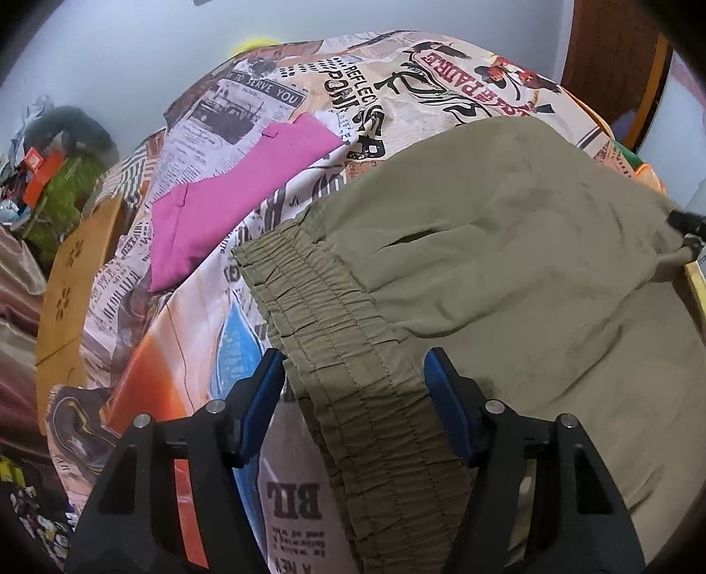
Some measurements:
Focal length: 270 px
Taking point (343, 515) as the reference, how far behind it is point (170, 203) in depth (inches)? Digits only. 8.4
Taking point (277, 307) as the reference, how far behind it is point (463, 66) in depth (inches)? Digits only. 6.8
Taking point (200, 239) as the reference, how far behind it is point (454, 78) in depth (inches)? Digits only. 3.7
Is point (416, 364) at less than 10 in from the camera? Yes.
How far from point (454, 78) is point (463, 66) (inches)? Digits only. 1.4
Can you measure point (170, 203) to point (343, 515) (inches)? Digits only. 15.4
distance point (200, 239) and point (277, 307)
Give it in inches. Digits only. 6.0
